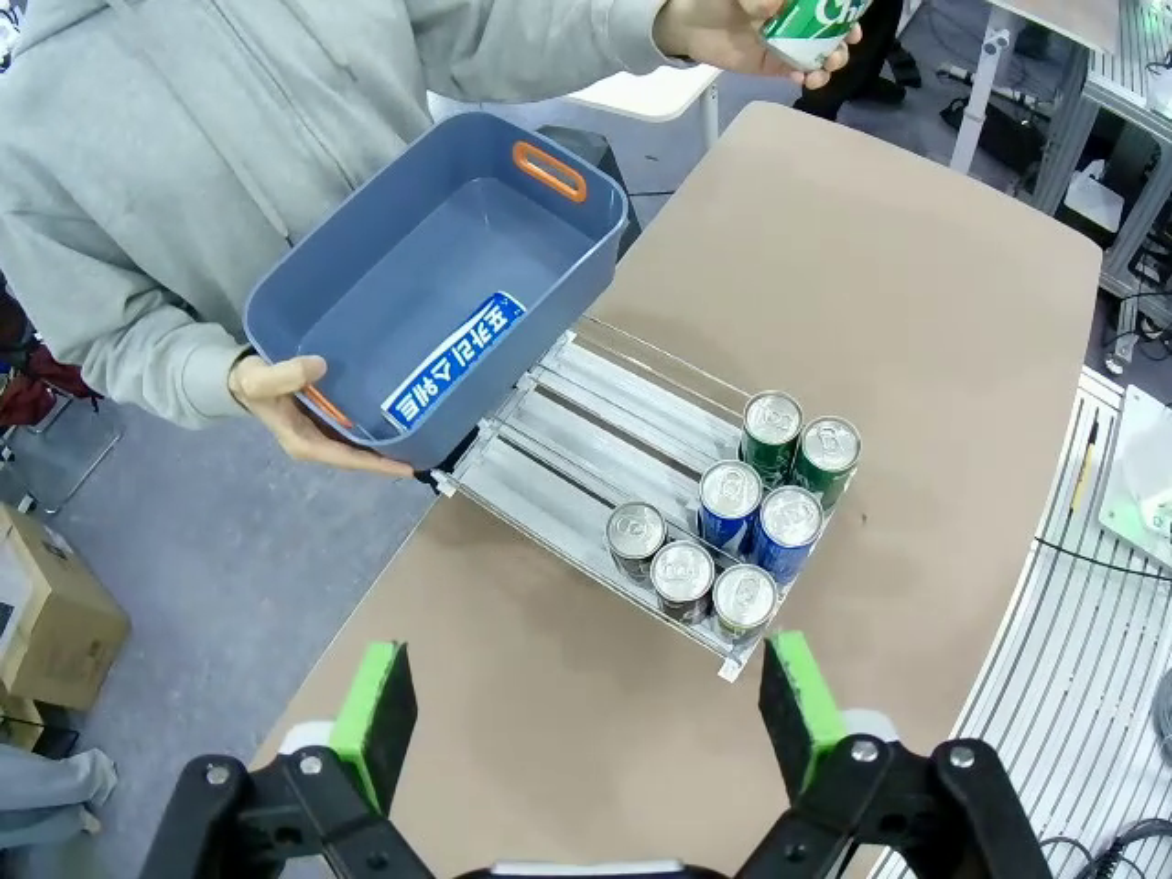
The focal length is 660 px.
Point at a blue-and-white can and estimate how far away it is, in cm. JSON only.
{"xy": [729, 486], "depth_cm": 53.0}
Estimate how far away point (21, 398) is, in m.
1.639
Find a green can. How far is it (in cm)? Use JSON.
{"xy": [832, 444], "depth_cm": 53.1}
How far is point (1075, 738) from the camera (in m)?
0.594
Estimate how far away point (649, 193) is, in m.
2.101
